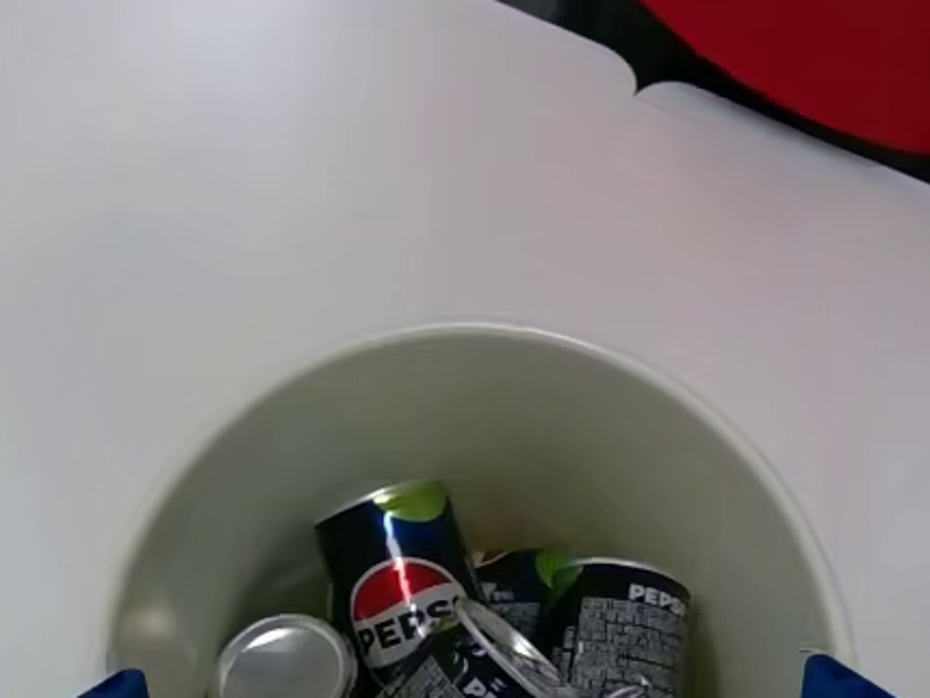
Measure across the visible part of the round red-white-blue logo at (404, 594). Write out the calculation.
Actual size ≈ 3.9 cm
Edge pixels: (358, 644), (434, 564)
Size in pixels = √((434 - 358)² + (644 - 564)²) = 110 px
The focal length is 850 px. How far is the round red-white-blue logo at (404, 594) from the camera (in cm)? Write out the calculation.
Depth = focal length × actual size / size in pixels = 850 × 3.9 / 110 = 30.1 cm
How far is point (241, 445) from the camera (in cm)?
26.1
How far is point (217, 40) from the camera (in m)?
0.636
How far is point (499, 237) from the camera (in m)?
0.572
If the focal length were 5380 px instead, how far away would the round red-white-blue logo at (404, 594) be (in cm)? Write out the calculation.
Depth = focal length × actual size / size in pixels = 5380 × 3.9 / 110 = 190.7 cm
